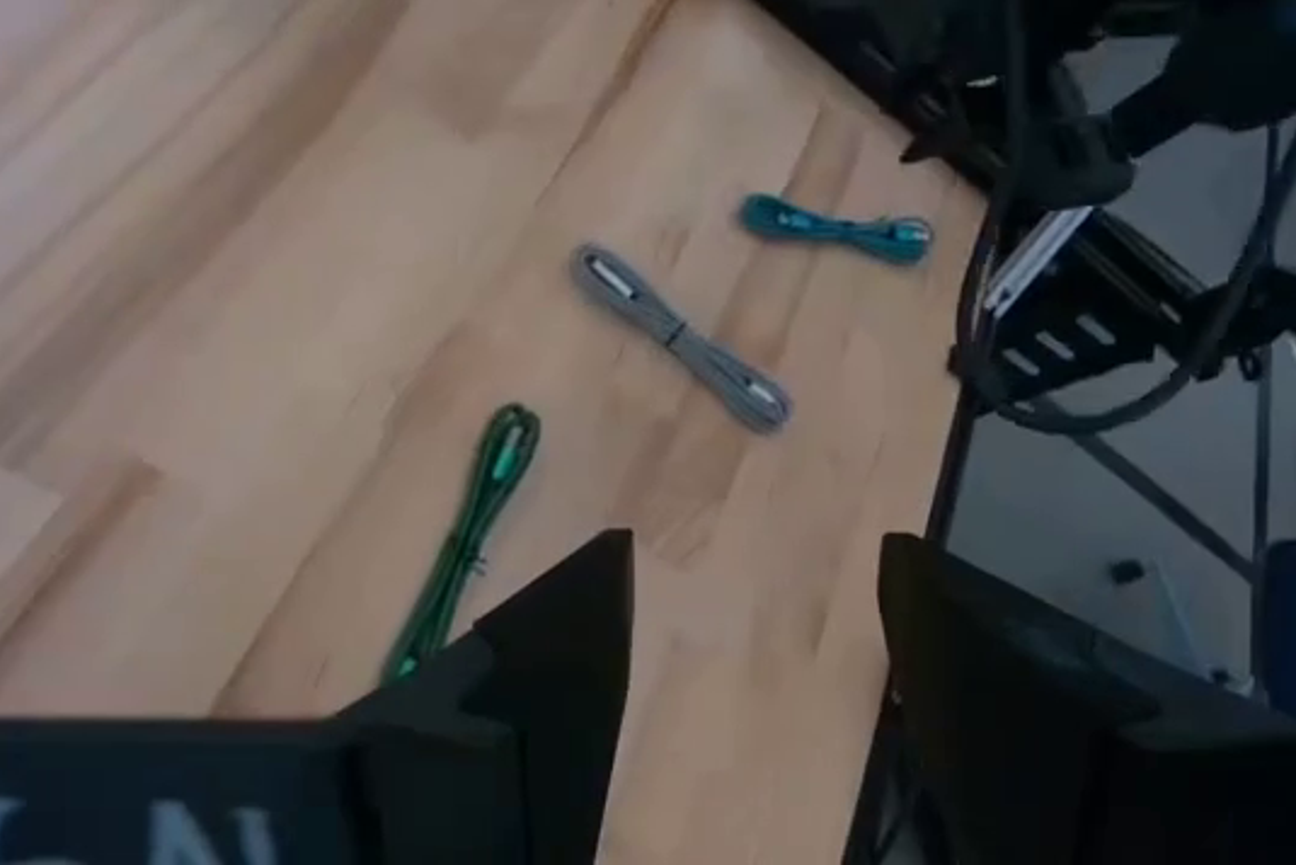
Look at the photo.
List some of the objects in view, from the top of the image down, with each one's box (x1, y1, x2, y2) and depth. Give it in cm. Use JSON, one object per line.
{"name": "teal cable bundle", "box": [739, 194, 933, 267], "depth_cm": 59.0}
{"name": "gray cable bundle", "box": [572, 245, 792, 434], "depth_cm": 49.3}
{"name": "green cable bundle", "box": [383, 405, 540, 683], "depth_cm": 40.2}

